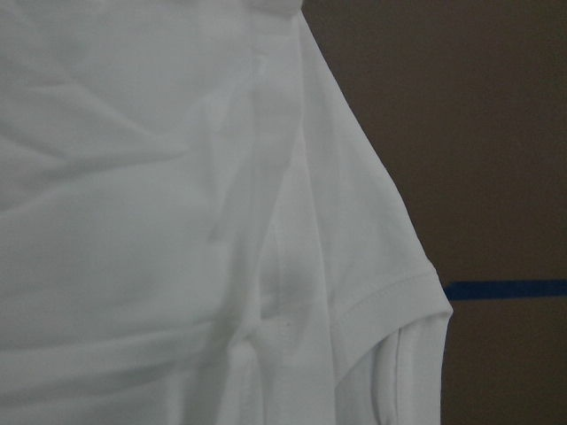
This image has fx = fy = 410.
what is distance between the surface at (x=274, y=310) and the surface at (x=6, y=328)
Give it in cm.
about 10.1 cm

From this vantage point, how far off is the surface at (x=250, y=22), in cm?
about 20.8 cm

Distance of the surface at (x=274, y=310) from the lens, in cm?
about 18.0 cm

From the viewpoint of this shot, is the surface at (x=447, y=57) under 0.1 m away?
no

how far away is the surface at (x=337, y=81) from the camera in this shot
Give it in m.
about 0.219 m

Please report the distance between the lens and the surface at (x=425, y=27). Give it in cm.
about 24.8 cm

